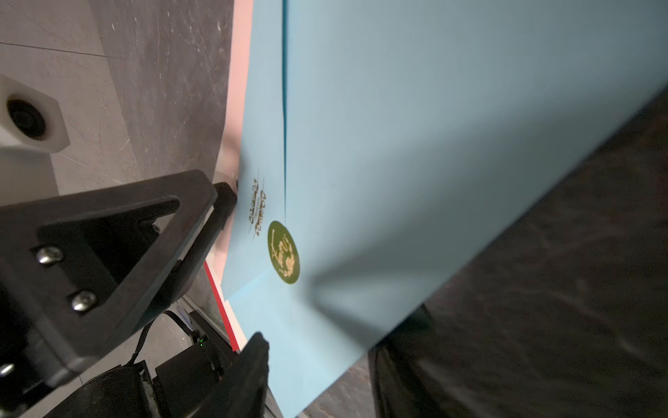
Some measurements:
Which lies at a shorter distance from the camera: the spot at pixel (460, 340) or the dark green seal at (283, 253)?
the spot at pixel (460, 340)
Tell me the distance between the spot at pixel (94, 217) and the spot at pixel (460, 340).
about 5.6 inches
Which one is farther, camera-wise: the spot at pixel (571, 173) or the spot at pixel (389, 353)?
the spot at pixel (389, 353)
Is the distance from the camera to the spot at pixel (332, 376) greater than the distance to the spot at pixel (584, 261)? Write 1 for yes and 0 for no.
1
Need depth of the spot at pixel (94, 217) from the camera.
about 3.8 inches
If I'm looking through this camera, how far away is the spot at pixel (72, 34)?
about 17.4 inches
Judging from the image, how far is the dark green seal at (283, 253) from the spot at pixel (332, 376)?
about 2.6 inches
